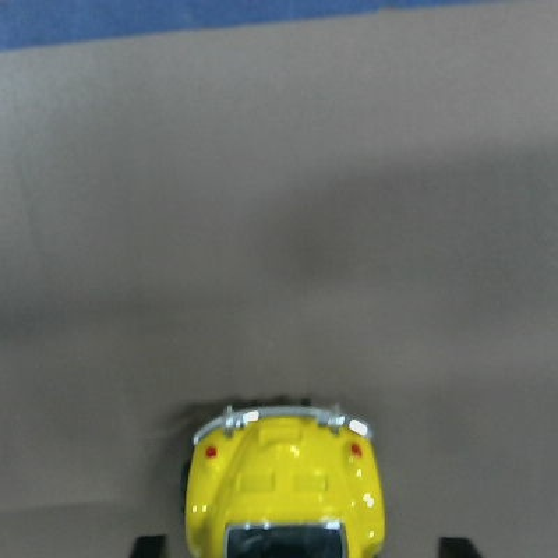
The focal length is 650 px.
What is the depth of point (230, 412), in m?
0.16
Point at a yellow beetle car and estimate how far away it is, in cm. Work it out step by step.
Pixel: (283, 508)
Edges: (186, 537), (382, 537)
Size in the image = 382 − 186 = 196 px
Real size ≈ 4.5 cm
Distance = focal length × real size / size in the image = 650 × 4.5 / 196 = 14.9 cm
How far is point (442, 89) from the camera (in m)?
0.14
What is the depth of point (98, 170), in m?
0.15
